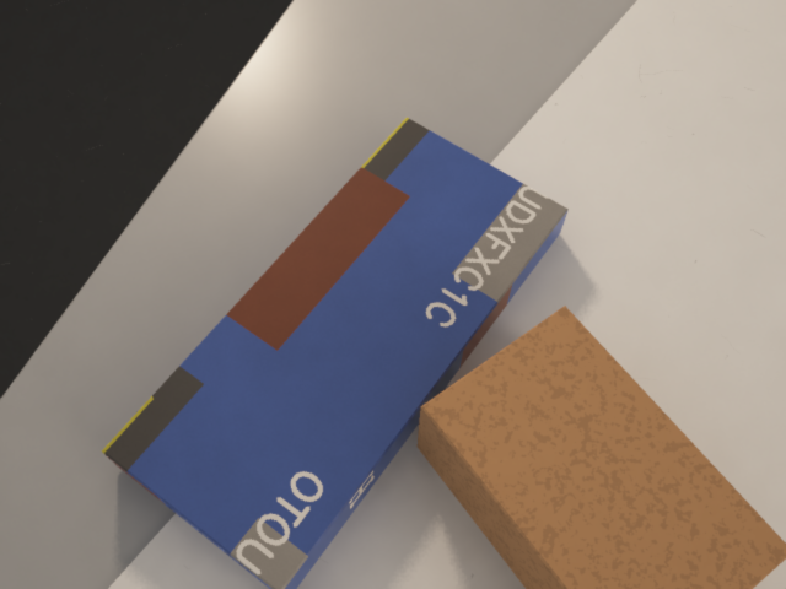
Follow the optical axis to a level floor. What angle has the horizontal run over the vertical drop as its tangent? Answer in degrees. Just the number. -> 27
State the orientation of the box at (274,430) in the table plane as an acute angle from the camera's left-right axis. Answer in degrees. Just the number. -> 54
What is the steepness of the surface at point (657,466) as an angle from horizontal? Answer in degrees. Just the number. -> 0
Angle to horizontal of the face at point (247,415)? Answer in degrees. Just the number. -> 0
